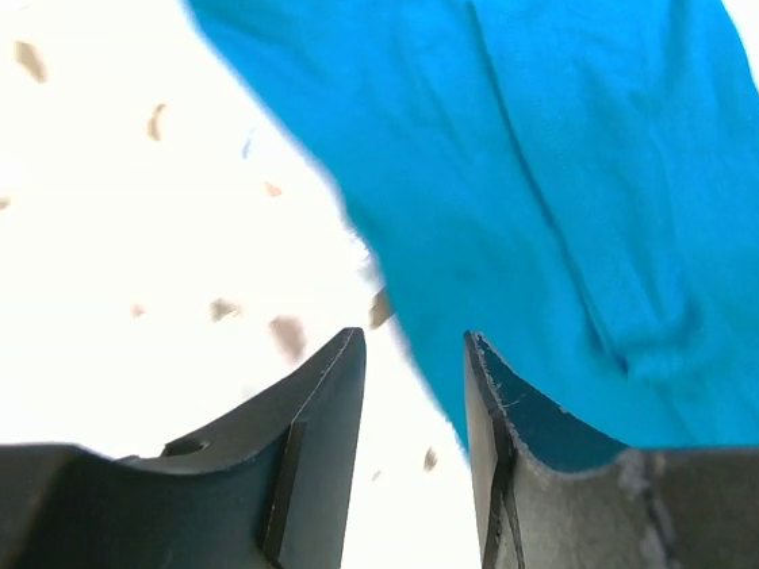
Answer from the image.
How far off are the gripper fingertips from the cloth at (528,106)? -> 12.5 centimetres.
